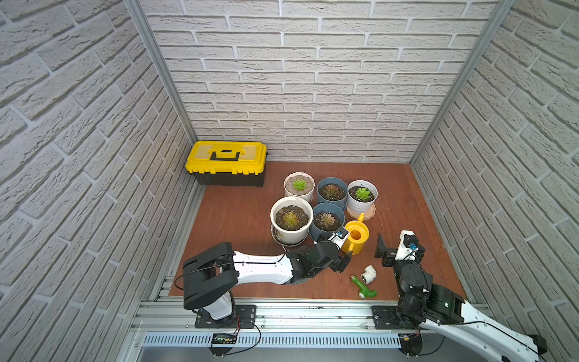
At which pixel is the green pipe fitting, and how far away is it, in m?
(364, 293), 0.786 m
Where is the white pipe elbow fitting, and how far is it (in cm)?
(370, 273), 82.7 cm
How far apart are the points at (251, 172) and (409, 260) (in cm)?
70.3
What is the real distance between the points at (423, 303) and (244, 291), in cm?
59.0
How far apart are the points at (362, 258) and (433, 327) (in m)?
0.313
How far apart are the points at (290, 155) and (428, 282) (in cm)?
88.7
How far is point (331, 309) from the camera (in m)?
0.790
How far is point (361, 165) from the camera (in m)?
1.218
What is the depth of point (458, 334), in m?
0.605
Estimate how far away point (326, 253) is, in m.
0.596
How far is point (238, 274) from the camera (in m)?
0.454
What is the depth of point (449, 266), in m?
0.875
